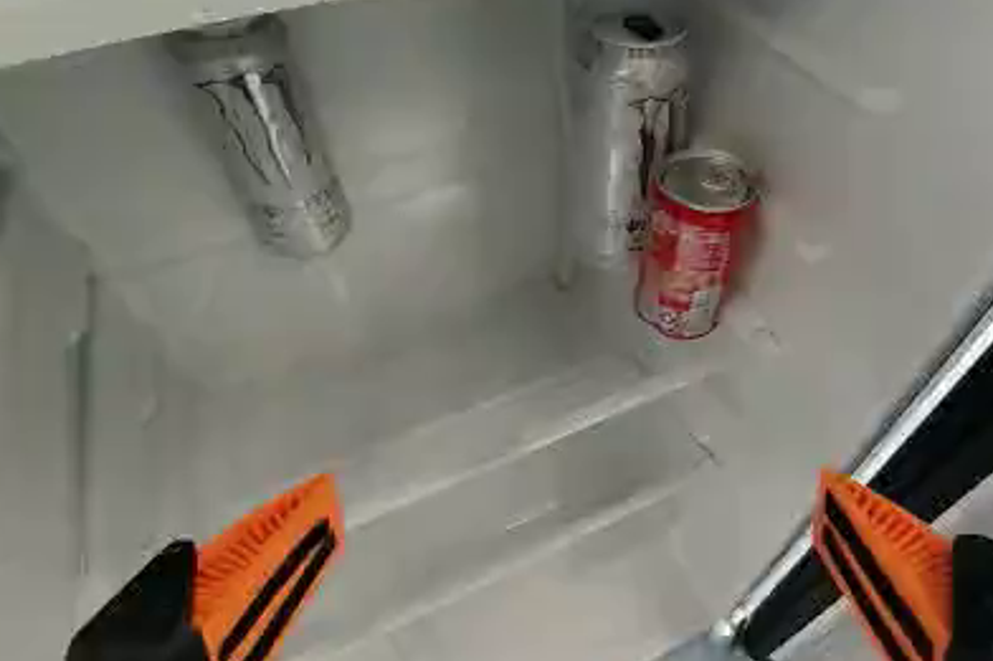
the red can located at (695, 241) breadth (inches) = 2.0
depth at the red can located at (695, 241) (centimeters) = 31.5
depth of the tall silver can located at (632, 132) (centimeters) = 33.0
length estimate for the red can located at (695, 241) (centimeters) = 11.1
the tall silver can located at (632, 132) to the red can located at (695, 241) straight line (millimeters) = 71
